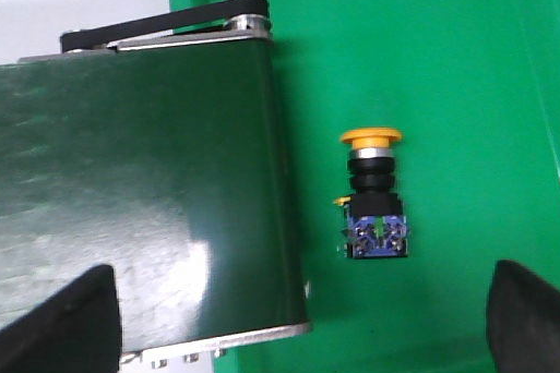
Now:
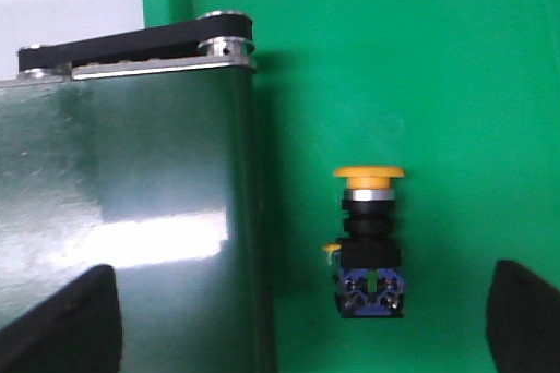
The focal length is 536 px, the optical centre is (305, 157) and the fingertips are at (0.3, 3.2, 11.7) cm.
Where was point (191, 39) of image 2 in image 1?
[217, 18]
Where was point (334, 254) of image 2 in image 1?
[344, 207]
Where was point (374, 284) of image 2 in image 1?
[381, 229]
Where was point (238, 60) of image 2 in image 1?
[259, 33]
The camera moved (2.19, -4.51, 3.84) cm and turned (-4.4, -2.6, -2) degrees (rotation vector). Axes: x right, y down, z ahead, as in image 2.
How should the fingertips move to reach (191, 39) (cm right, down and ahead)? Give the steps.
Same point in image 1: (217, 18)
Lens distortion: small
Corrected for the turn = (217, 18) rotated by (4.4, 2.6, 2) degrees = (246, -29)
Disparity in y = -29 - 39 = -68 px
Pixels from centre = -29 - 157 = -186 px
Depth = (focal length · move down - pixels from centre · move ahead) / disparity = (536 · (-4.51) - (-186) · 3.84) / (-68) = (-2417.36 - (-714.24)) / (-68) = -1703.12 / (-68) = 25.0 cm
Right of the camera = (x - centre x) · depth / focal length = (191 - 305) · 25.0 / 536 = -5.3 cm
Down from the camera = (y - centre y) · depth / focal length = (39 - 157) · 25.0 / 536 = -5.5 cm
Offset = (right, down, depth) - fingertips = (-5.3, -5.5, 25.0) - (0.3, 3.2, 11.7) = (-5.6, -8.7, 13.3) cm
Between the fingers? no
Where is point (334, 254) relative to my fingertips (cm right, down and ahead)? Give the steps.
Same point in image 1: (344, 207)
Lens distortion: small
Corrected for the turn = (344, 207) rotated by (4.4, 2.6, 2) degrees = (367, 168)
Disparity in y = 168 - 254 = -86 px
Pixels from centre = 168 - 157 = 11 px
Depth = (focal length · move down - pixels from centre · move ahead) / disparity = (536 · (-4.51) - 11 · 3.84) / (-86) = (-2417.36 - 42.24) / (-86) = -2459.6 / (-86) = 28.6 cm
Right of the camera = (x - centre x) · depth / focal length = (334 - 305) · 28.6 / 536 = 1.5 cm
Down from the camera = (y - centre y) · depth / focal length = (254 - 157) · 28.6 / 536 = 5.2 cm
Offset = (right, down, depth) - fingertips = (1.5, 5.2, 28.6) - (0.3, 3.2, 11.7) = (1.2, 2.0, 16.9) cm
Between the fingers? no
